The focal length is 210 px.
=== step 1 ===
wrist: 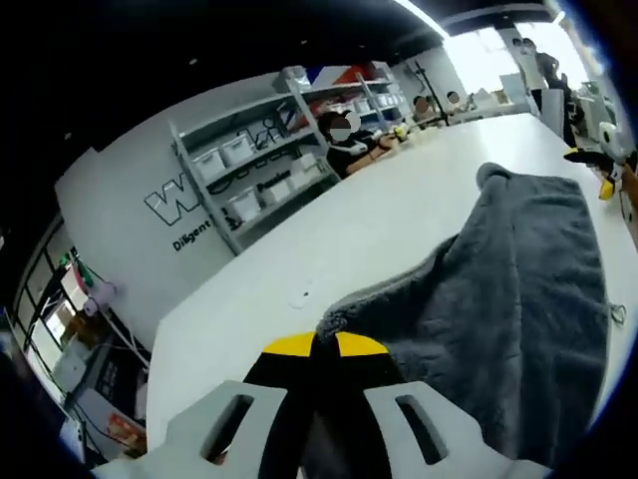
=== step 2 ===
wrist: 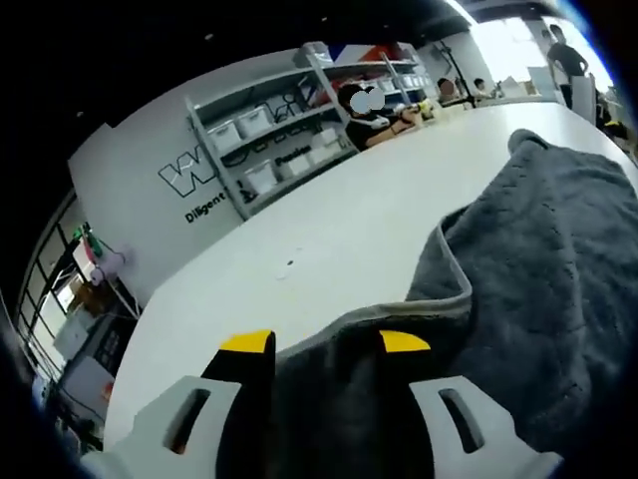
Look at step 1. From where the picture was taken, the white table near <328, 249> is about 1.7 feet away.
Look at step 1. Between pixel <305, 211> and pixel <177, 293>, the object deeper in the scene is pixel <177, 293>.
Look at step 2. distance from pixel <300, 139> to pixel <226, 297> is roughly 9.0 feet
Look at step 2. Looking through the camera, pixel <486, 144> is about 1.2 feet away.
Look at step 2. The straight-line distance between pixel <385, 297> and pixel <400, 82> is 12.0 feet.
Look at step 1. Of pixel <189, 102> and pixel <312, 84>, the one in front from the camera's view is pixel <189, 102>.
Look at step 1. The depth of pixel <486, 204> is 0.9 feet.
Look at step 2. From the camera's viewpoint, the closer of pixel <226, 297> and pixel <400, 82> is pixel <226, 297>.
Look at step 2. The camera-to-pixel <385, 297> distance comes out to 0.6 feet.
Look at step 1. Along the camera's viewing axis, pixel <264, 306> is 1.4 feet out.
